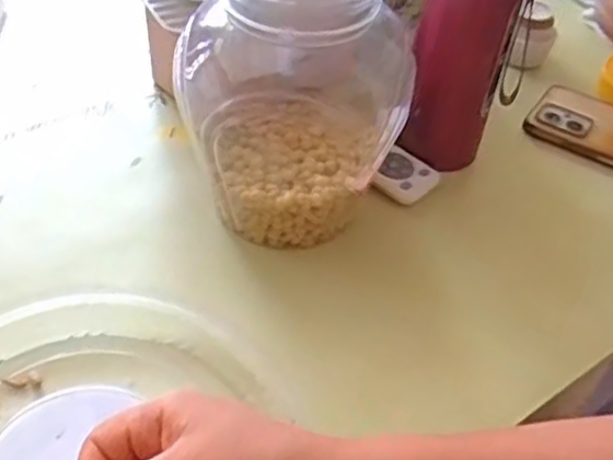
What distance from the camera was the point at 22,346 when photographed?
17.10 inches

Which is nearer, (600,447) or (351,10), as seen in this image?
(600,447)

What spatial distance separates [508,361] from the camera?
471 millimetres

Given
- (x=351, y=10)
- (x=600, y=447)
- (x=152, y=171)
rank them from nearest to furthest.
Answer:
1. (x=600, y=447)
2. (x=351, y=10)
3. (x=152, y=171)

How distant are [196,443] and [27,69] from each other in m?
0.450

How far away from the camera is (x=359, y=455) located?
0.314 meters

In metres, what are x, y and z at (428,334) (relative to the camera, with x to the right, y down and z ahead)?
(0.078, 0.067, 0.480)

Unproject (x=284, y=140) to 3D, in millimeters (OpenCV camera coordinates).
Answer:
(-16, -62, 510)

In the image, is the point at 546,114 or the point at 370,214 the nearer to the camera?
the point at 370,214

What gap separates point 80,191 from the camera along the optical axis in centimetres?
53.4

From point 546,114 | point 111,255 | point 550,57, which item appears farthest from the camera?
point 550,57

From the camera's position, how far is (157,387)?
42.5 centimetres

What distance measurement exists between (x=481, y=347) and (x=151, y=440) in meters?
0.233

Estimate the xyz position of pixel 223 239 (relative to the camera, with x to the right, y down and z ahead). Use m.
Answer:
(-0.057, 0.006, 0.502)

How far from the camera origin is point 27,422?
39.9 centimetres

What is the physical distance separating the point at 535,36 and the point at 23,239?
1.551 feet

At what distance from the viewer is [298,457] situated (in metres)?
0.306

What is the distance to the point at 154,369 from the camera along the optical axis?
433mm

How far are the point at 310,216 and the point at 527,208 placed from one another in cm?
18.5

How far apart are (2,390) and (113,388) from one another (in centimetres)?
6.3

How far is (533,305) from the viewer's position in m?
0.508

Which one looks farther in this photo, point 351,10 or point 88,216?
point 88,216

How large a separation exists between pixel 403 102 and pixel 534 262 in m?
0.154
